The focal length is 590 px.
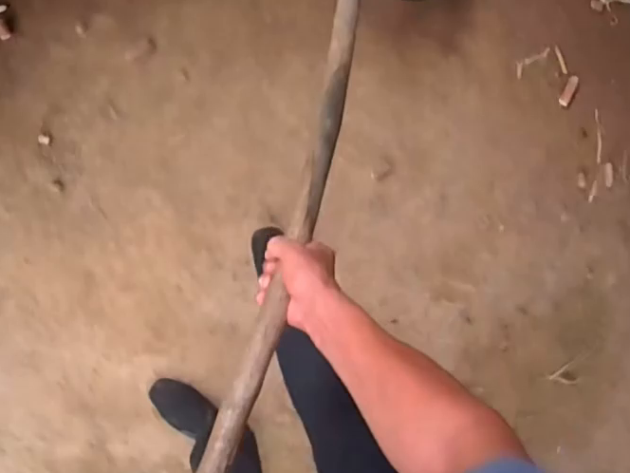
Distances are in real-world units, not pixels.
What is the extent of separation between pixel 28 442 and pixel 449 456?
1.090m

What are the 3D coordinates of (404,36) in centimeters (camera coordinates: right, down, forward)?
(20.7, -43.5, 123.1)

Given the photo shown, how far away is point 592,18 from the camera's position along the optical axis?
51.78 inches

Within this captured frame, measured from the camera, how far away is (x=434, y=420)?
0.456 m

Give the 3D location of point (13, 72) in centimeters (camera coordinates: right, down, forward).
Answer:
(-62.2, -33.9, 106.4)

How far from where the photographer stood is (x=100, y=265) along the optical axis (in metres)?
1.149

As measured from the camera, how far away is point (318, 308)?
0.592m

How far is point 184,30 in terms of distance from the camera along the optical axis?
113.6 centimetres

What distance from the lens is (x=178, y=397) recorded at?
1.231 metres

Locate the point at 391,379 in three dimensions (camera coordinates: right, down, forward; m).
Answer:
(0.069, 0.124, 0.496)

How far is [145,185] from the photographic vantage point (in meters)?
1.145

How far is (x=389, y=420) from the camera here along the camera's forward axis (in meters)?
0.488

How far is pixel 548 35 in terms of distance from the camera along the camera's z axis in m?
1.306
